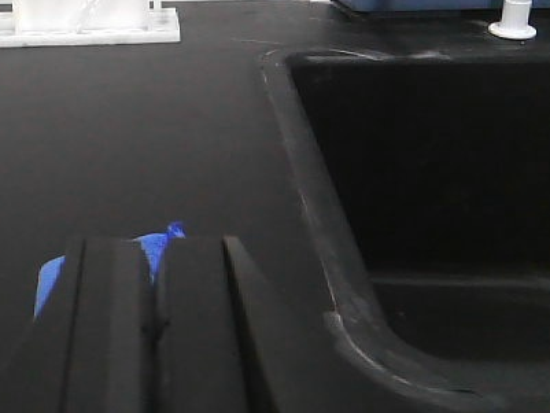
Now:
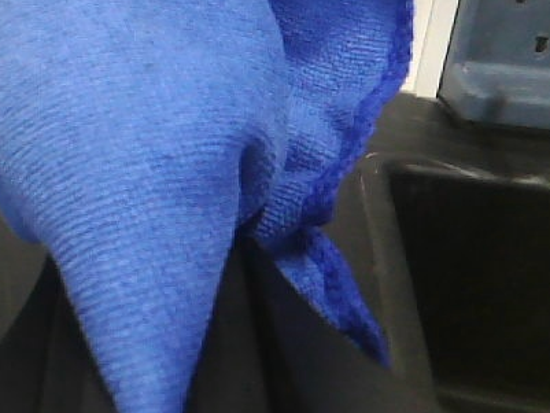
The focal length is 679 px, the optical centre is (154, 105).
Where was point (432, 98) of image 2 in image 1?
[327, 1]
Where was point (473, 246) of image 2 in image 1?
[380, 130]
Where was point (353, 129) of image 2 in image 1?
moved
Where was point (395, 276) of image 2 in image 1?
[304, 147]
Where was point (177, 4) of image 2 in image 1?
out of view
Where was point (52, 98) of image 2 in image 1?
out of view
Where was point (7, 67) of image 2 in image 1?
out of view
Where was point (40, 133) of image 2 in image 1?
out of view
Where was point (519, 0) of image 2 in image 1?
out of view
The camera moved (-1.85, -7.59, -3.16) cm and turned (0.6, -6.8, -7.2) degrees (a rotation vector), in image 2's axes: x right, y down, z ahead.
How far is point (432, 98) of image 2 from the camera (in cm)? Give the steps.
In image 1: (327, 1)
Lens distortion: small
Without the rotation = (327, 1) rotated by (-0.6, 6.8, 7.2) degrees = (427, 33)
Disparity in y = 33 - 98 = -65 px
Pixels from centre = 33 - 105 = -72 px
Depth = (focal length * move down - pixels from centre * move ahead) / disparity = (679 * (-7.59) - (-72) * (-3.16)) / (-65) = (-5153.61 - 227.52) / (-65) = -5381.13 / (-65) = 82.8 cm
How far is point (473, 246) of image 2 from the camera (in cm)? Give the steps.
In image 1: (380, 130)
Lens distortion: small
Without the rotation = (380, 130) rotated by (-0.6, 6.8, 7.2) degrees = (468, 173)
Disparity in y = 173 - 246 = -73 px
Pixels from centre = 173 - 105 = 68 px
Depth = (focal length * move down - pixels from centre * move ahead) / disparity = (679 * (-7.59) - 68 * (-3.16)) / (-73) = (-5153.61 - (-214.88)) / (-73) = -4938.73 / (-73) = 67.7 cm
